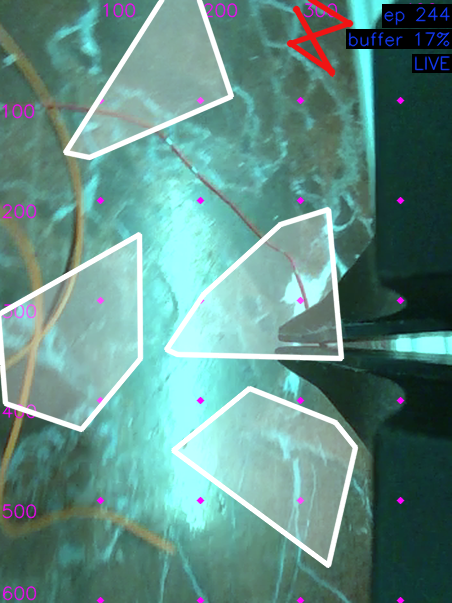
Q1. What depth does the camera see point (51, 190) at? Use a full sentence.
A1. The camera sees point (51, 190) at a depth of 21.3 centimeters.

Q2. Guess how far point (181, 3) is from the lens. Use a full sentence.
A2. The estimated depth of point (181, 3) from the camera is 27.8 centimeters.

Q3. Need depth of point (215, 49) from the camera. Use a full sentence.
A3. The depth of point (215, 49) is 28.1 centimeters.

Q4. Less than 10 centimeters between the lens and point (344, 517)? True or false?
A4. False.

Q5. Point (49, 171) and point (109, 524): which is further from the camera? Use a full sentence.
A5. Of point (49, 171) and point (109, 524), the more remote from the camera is point (49, 171).

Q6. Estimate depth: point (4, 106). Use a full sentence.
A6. From where the picture was taken, point (4, 106) is about 21.3 centimeters away.

